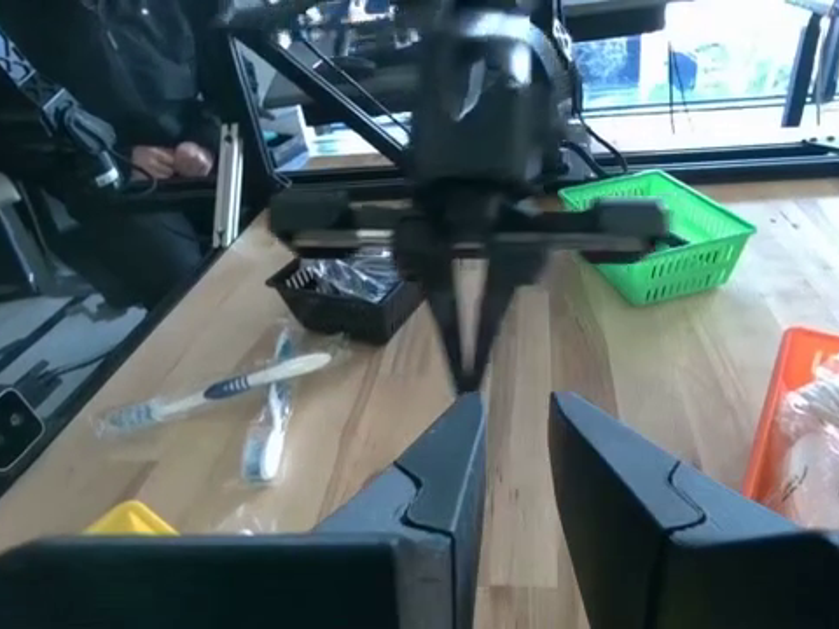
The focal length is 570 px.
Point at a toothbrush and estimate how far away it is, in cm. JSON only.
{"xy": [154, 411], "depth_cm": 40.8}
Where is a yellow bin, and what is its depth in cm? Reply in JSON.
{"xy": [131, 518], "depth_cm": 27.2}
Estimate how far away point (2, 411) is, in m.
0.366
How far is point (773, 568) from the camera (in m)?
0.041
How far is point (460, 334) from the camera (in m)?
0.265
